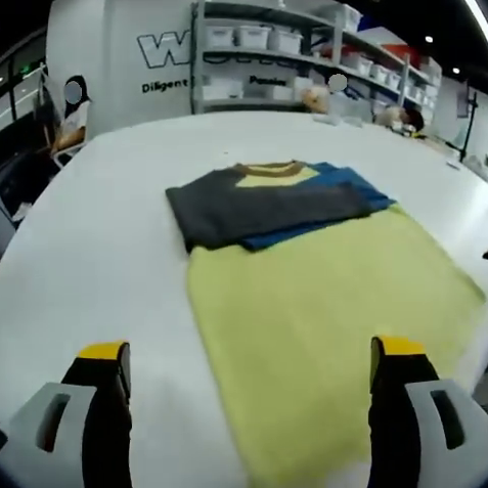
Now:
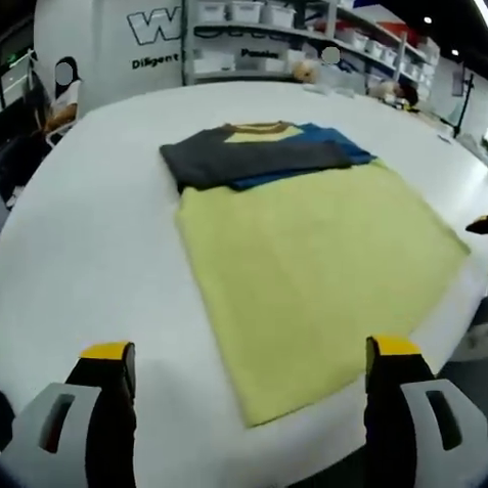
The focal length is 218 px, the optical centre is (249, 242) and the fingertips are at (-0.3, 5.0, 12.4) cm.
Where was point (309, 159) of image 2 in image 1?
[326, 208]
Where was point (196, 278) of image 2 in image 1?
[206, 350]
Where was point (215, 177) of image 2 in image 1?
[227, 234]
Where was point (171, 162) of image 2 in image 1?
[178, 212]
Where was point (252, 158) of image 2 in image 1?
[266, 208]
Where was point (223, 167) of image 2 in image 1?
[235, 221]
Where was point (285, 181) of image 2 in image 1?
[302, 237]
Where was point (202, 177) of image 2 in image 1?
[212, 234]
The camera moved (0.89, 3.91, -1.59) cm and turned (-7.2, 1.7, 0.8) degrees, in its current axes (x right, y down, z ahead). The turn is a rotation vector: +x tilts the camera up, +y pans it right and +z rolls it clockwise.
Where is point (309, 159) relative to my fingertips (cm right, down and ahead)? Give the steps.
Match in image 1: (326, 208)
Lens distortion: too large to triangulate
Depth by eye ≈ 30.1 cm
Right of the camera ≈ 9.1 cm
Down from the camera ≈ -12.6 cm
Offset = (right, down, depth) - fingertips = (9.1, -12.6, 30.1) - (-0.3, 5.0, 12.4) = (9.4, -17.6, 17.7) cm
Is that point where the fingertips would close? no
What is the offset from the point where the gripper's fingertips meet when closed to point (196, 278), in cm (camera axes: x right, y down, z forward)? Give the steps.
Match in image 1: (206, 350)
Lens distortion: too large to triangulate
Depth by eye ≈ 17.4 cm
Right of the camera = (x - centre x) × depth / focal length = (196 - 249) × 17.4 / 218 = -4.2 cm
Down from the camera = (y - centre y) × depth / focal length = (278 - 242) × 17.4 / 218 = 2.9 cm
Offset = (right, down, depth) - fingertips = (-4.2, 2.9, 17.4) - (-0.3, 5.0, 12.4) = (-3.9, -2.1, 5.0) cm
Is that point where the fingertips would close? no
